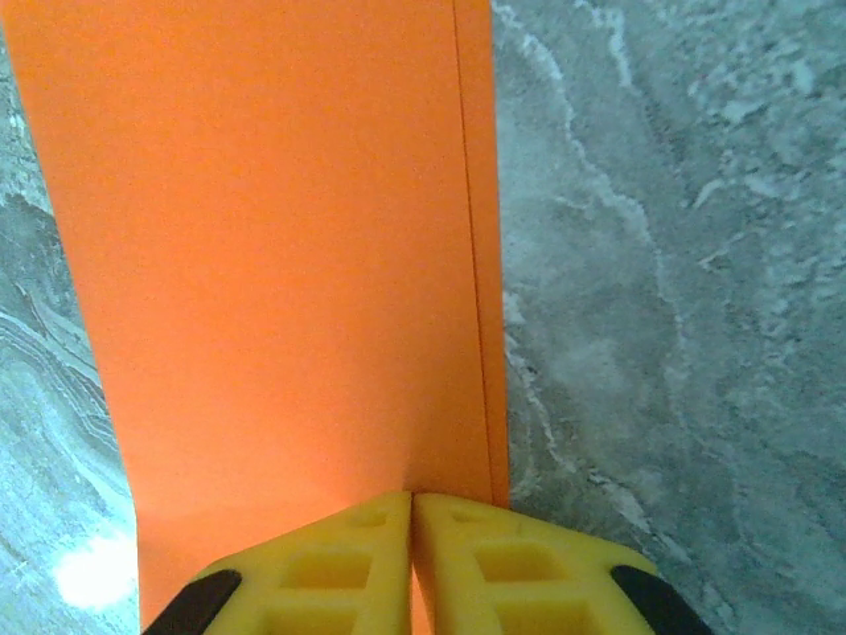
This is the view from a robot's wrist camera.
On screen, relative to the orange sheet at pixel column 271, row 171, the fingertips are lower.
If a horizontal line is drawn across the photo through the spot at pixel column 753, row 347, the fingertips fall below it.
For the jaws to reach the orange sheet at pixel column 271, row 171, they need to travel 2.1 cm left, 6.1 cm up and 0.0 cm back.
